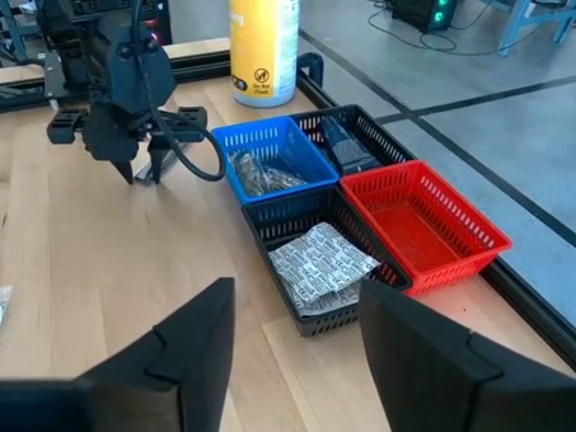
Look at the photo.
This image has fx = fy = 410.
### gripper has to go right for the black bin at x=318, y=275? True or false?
true

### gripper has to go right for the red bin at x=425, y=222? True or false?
true

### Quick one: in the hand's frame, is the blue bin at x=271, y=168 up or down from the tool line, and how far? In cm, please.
It's 6 cm down.

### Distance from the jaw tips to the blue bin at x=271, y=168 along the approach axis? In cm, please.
44 cm more.

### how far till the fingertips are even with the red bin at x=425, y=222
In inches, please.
Around 14 in to go.

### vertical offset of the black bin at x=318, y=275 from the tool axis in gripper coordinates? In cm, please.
Move the gripper 13 cm down.

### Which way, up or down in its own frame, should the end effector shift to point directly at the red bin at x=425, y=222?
Shift down.

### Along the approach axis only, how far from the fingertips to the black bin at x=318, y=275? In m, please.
0.26 m from the fingertips.

